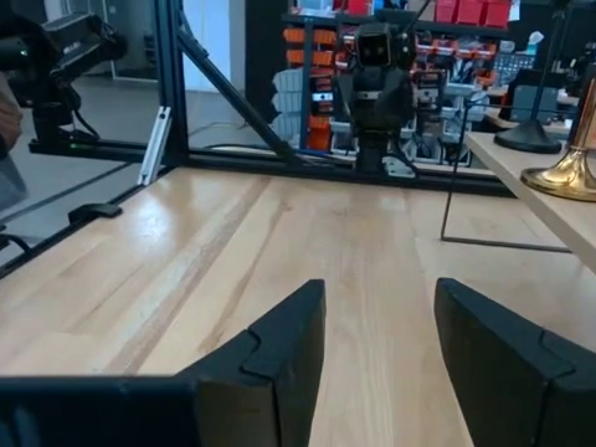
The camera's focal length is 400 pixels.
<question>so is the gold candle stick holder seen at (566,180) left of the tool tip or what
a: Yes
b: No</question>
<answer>b</answer>
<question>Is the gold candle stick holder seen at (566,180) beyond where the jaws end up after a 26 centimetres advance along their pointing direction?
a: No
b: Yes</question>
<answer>a</answer>
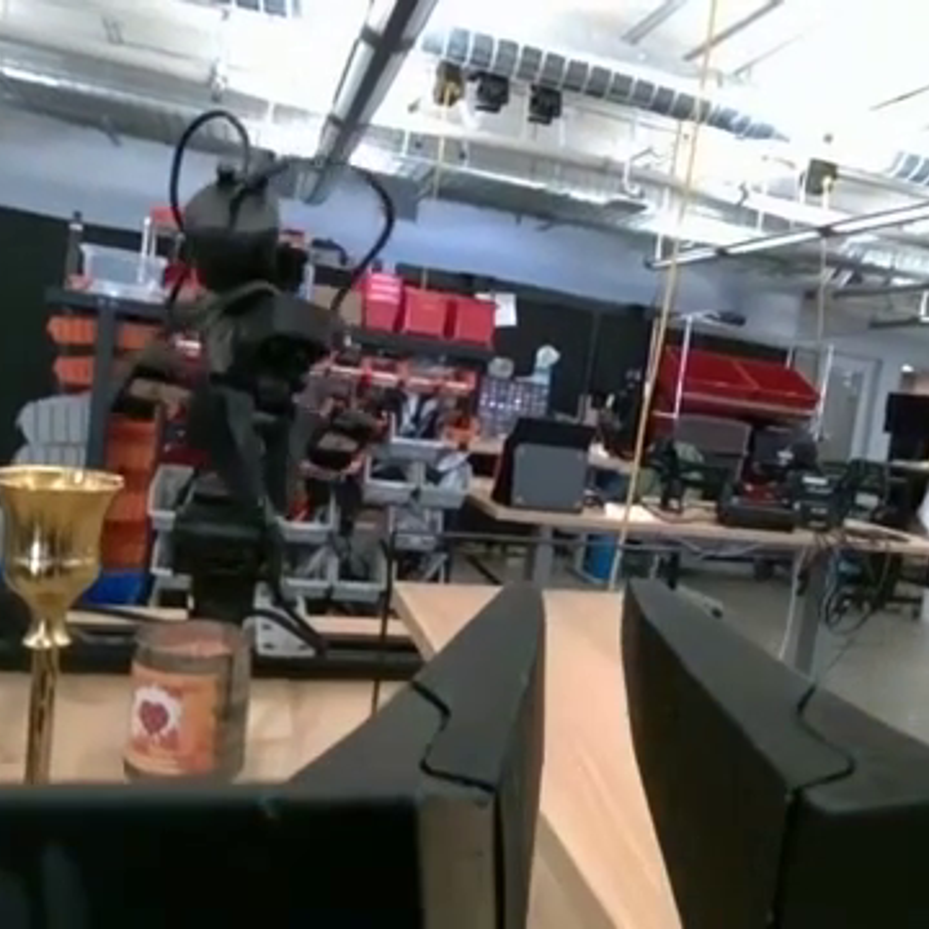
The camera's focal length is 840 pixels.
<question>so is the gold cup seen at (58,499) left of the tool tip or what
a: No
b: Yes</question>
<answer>b</answer>
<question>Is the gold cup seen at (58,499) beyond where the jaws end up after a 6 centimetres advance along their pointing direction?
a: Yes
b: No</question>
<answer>a</answer>
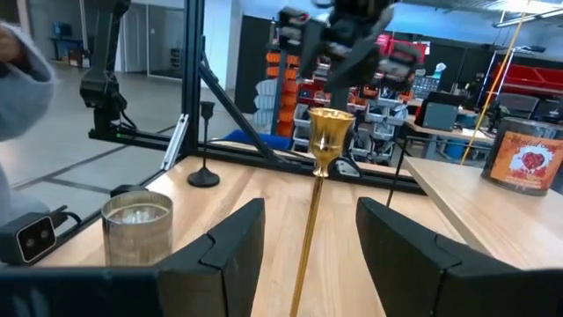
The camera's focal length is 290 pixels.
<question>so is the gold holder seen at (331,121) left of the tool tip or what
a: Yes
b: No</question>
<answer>b</answer>
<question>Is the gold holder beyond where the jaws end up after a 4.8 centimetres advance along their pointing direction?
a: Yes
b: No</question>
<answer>a</answer>
